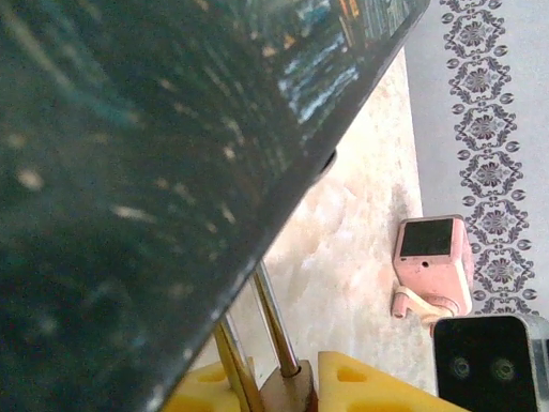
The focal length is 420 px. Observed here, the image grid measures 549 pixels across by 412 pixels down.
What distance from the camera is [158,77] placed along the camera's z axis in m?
0.046

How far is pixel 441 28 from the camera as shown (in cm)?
54.9

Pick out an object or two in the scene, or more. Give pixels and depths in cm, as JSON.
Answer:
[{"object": "padlock", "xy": [293, 407], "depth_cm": 7.9}]

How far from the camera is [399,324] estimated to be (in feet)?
1.177

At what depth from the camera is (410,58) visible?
0.570 metres

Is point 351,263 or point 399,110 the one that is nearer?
point 351,263

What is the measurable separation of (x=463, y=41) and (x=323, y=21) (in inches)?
21.92

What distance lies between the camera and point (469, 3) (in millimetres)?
533

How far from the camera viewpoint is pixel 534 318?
0.524 feet

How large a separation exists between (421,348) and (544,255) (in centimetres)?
20.4

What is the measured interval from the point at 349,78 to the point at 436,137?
524mm

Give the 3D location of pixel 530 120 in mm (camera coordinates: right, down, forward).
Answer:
(305, -102, 494)

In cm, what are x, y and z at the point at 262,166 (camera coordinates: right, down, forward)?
(-0.1, -0.5, 5.4)

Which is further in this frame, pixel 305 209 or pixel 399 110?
pixel 399 110

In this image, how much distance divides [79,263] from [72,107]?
1.5 centimetres

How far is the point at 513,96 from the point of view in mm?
505

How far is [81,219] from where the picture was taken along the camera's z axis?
0.039m

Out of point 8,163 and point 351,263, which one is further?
point 351,263
